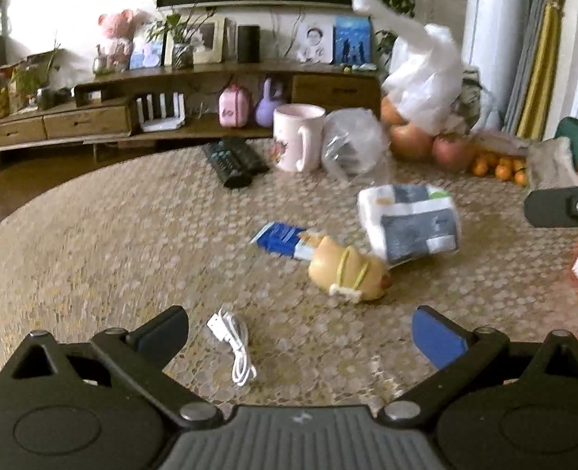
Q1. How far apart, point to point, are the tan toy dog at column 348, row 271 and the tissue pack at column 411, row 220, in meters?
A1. 0.114

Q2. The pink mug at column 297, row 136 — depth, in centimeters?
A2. 51.2

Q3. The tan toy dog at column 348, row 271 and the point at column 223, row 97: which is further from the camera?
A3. point at column 223, row 97

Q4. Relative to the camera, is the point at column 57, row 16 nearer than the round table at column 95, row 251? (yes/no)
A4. no

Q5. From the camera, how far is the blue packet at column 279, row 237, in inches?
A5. 15.0

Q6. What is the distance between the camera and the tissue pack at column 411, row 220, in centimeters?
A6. 36.3

